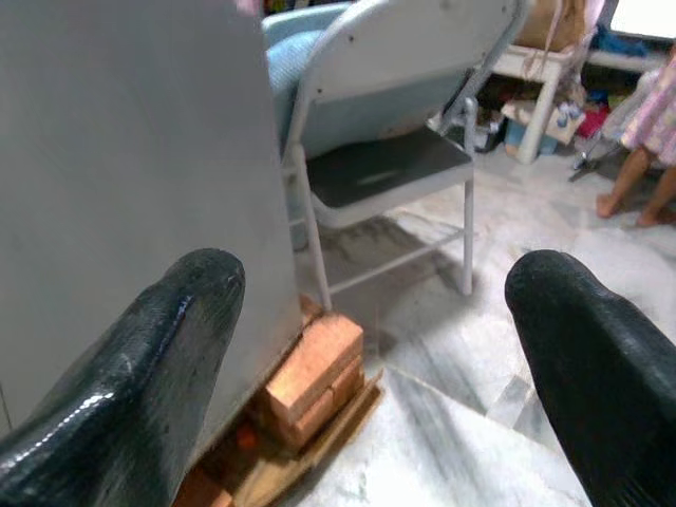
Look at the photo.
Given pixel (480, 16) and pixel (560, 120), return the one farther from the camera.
pixel (560, 120)
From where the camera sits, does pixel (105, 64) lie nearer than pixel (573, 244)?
yep
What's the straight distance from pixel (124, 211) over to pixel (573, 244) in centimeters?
123.2
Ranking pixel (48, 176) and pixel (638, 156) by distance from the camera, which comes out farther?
pixel (638, 156)
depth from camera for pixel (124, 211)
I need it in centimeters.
36.9
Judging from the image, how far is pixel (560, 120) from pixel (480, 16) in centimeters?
105.7
